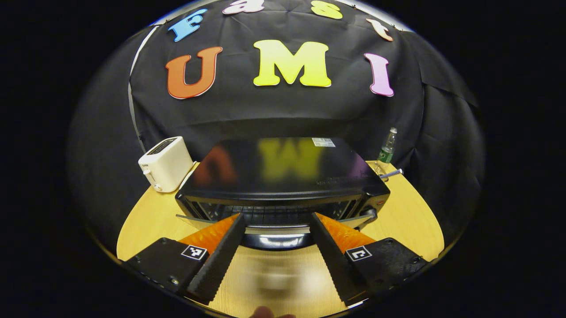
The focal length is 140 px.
(1) Of the black electric oven at (283, 169) and the white toaster at (164, 163), which one is farther from the camera?
Solution: the white toaster
(2) Who's closer to the camera, the surface at (325, 177) or the surface at (166, 115)?
Solution: the surface at (325, 177)
(3) Now find how far the white toaster at (164, 163) is from the black electric oven at (283, 169). In cm, please. Round it.
Solution: 41 centimetres
(4) distance from camera to the surface at (294, 132) (cm)? Round it.
Solution: 60 centimetres
(5) Please estimate how far the surface at (391, 171) lies from the surface at (198, 121). In cm, please. Round it.
Solution: 86 centimetres
(6) Give the depth of the surface at (391, 171) relative to the camera. In cm, please. Round it.
Solution: 45 centimetres
(7) Length of the straight line joining the surface at (294, 132) and the surface at (323, 126) (cm)? Round it.
Solution: 13 centimetres
